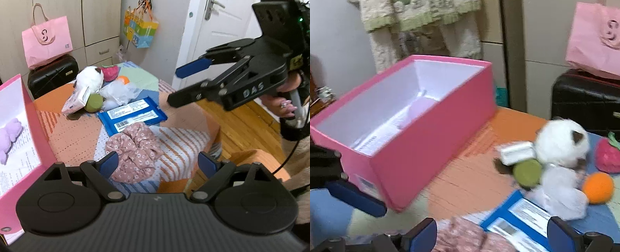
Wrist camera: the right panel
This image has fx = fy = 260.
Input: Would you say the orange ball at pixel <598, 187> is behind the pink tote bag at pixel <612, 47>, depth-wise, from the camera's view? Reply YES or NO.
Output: NO
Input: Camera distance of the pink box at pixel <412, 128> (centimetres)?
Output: 33 cm
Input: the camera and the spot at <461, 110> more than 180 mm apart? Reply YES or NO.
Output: YES
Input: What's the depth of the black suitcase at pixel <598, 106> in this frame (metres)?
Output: 0.83 m
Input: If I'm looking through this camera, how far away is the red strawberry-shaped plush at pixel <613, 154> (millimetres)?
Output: 332 mm
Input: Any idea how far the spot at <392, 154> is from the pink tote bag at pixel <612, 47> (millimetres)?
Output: 829 mm
